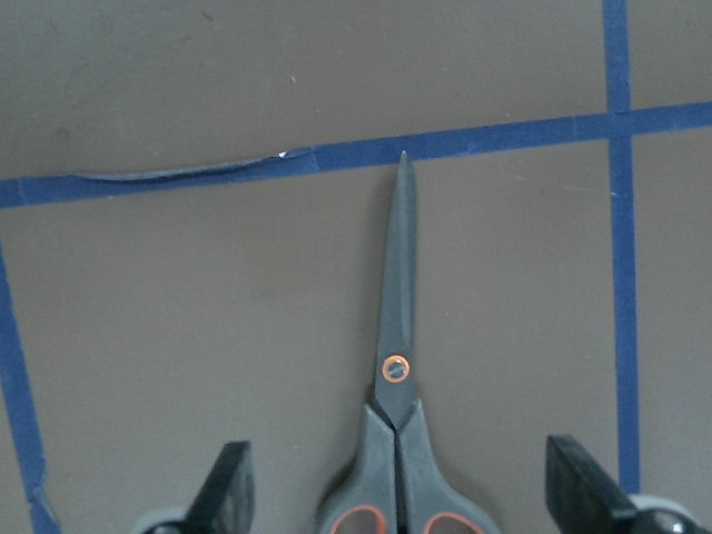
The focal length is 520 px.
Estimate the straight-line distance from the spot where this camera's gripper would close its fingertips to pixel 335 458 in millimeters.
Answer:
55

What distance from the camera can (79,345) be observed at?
189mm

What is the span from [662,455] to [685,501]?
0.03 meters

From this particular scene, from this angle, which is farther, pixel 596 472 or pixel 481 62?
pixel 481 62

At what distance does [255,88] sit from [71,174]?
0.07 m

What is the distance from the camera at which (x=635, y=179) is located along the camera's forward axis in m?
0.21

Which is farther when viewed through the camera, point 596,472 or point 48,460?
point 48,460

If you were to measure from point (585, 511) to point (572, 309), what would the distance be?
0.10 metres

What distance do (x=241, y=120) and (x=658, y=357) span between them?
0.640 feet

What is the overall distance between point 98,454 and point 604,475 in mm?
174

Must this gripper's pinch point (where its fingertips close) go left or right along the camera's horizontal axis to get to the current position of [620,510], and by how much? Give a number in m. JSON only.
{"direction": "right", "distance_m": 0.044}

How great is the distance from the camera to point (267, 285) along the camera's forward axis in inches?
7.68

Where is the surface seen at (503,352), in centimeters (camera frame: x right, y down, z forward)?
(5.9, 3.4, 21.0)

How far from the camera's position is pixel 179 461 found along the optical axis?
0.654 feet

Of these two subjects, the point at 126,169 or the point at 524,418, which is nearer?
the point at 126,169

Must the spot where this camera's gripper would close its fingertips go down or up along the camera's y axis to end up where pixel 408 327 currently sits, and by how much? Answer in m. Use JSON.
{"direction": "up", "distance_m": 0.034}

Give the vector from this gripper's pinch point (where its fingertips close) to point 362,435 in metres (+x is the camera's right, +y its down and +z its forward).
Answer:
(-0.010, 0.009, 0.045)

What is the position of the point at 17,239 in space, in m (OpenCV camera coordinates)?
(-0.121, -0.010, 0.182)

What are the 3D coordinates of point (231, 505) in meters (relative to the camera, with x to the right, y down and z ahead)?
(-0.030, 0.056, 0.122)

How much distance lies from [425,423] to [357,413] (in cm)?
2.7

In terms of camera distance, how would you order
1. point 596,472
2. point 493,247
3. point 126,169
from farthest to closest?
1. point 493,247
2. point 126,169
3. point 596,472

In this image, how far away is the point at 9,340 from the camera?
18.6cm

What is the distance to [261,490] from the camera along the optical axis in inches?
8.06

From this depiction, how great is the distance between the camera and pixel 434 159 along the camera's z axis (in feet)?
0.65

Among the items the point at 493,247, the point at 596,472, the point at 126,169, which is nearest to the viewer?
the point at 596,472

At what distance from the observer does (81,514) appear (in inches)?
7.76

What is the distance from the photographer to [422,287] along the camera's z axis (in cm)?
20.3
